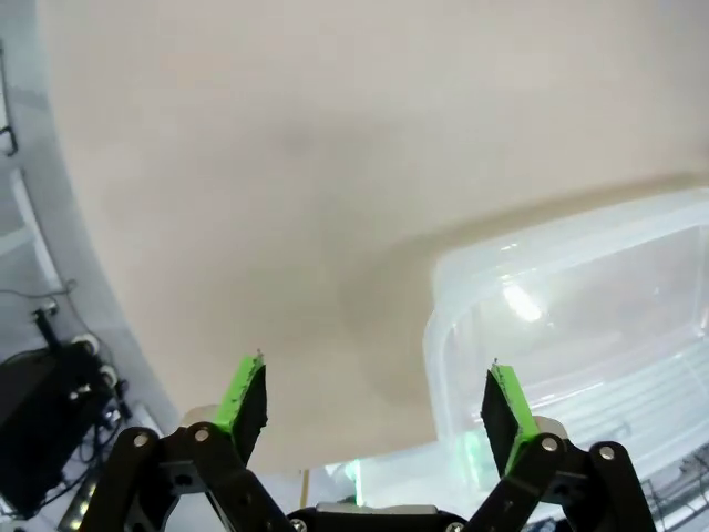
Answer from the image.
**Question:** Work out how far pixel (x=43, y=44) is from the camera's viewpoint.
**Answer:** Approx. 21.6 cm

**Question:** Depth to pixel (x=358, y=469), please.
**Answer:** Approx. 47.7 cm

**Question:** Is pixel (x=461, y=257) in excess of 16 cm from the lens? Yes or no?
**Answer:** Yes

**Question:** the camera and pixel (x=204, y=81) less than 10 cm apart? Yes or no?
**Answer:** No

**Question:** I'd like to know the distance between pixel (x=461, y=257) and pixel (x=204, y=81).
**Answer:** Approx. 21.4 cm

